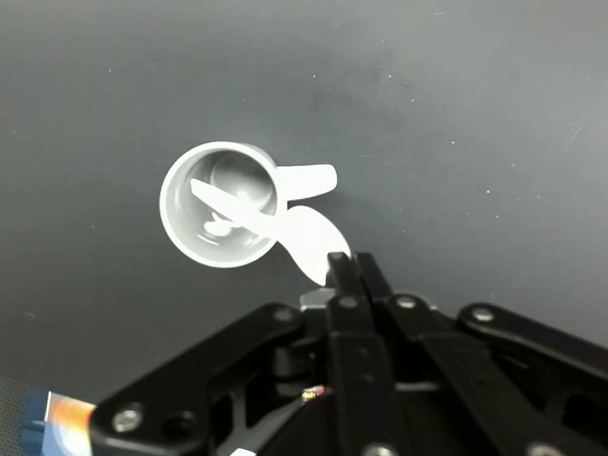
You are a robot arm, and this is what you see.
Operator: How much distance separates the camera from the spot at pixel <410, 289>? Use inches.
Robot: 18.2 inches.
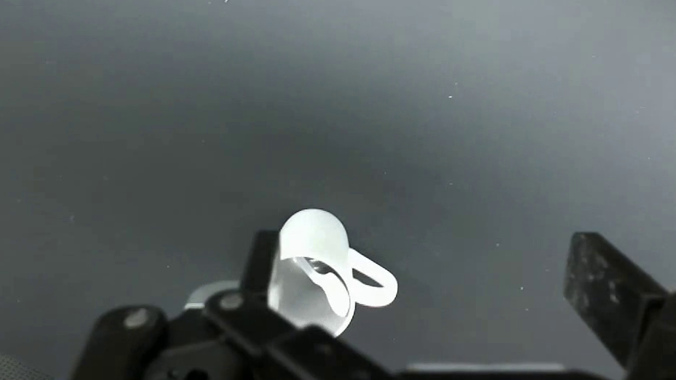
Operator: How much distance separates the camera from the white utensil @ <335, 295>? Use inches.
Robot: 17.7 inches.
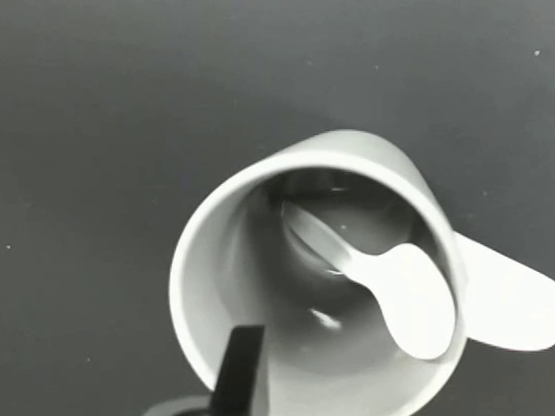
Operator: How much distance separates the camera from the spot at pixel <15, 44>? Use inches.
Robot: 13.5 inches.
